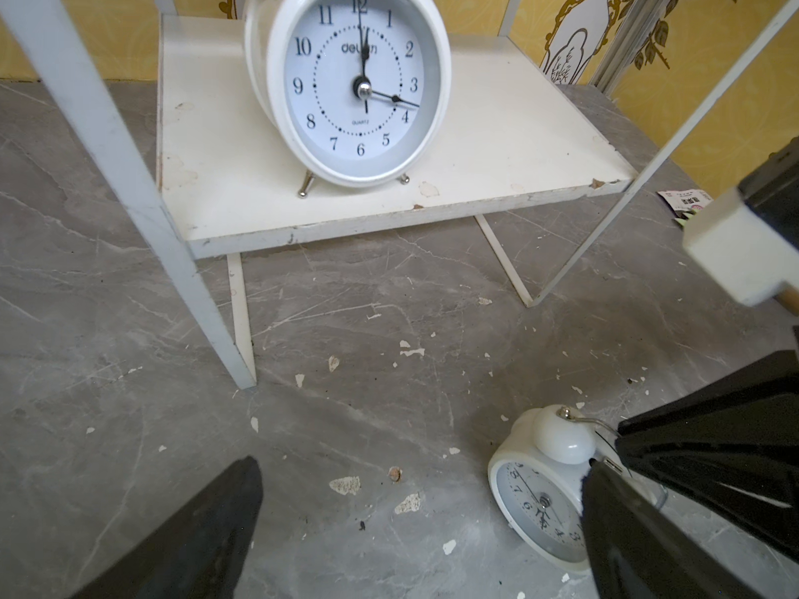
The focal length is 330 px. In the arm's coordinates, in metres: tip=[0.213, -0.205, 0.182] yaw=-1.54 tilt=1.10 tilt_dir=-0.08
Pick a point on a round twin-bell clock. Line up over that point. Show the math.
Round twin-bell clock: pixel (348, 65)
Spot straight below the gripper: (362, 518)
Offset right in the image ≈ -0.034 m
Offset up in the image ≈ 0.128 m
Image right, in the arm's axes = (cos(yaw), sin(yaw)) = (cos(-1.54), sin(-1.54)) = (0.031, -1.000)
Image up, in the arm's axes = (-sin(yaw), cos(yaw)) = (1.000, 0.031)
Move = offset right × image right + offset up × image up = -0.034 × (0.031, -1.000) + 0.128 × (1.000, 0.031) = (0.127, 0.038) m
Goal = tip + move = (0.213, -0.205) + (0.127, 0.038) = (0.340, -0.167) m
Length of the move = √(0.127² + 0.038²) = 0.133 m
Lined up before moving (within 0.02 m)? 0.133 ≥ 0.02, so no
